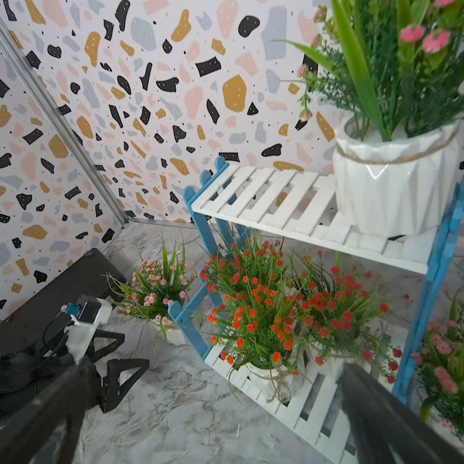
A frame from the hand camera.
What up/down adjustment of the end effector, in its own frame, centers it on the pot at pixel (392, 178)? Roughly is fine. You'd move 3 centimeters up.
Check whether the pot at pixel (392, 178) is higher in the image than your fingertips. Yes.
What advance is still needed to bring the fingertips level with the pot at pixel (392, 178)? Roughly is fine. Something like 13 centimeters.
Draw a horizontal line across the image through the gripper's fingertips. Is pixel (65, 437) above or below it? In the image, pixel (65, 437) is below the gripper's fingertips.
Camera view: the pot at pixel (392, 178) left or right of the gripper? I'm going with right.
